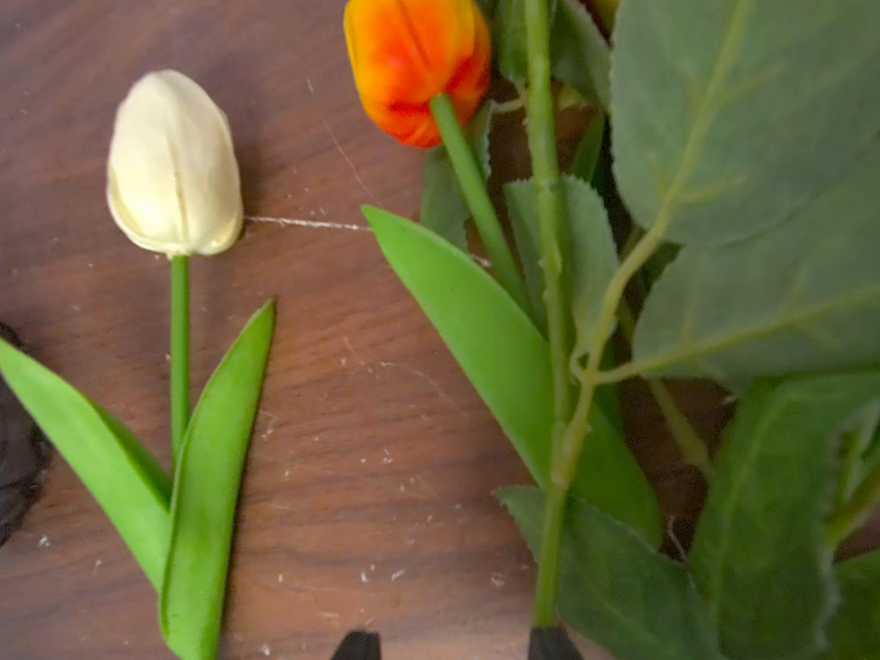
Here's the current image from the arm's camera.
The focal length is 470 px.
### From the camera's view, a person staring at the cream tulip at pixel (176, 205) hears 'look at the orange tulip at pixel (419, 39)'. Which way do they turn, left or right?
Right.

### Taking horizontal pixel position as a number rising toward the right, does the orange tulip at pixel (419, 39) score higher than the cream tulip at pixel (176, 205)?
Yes.

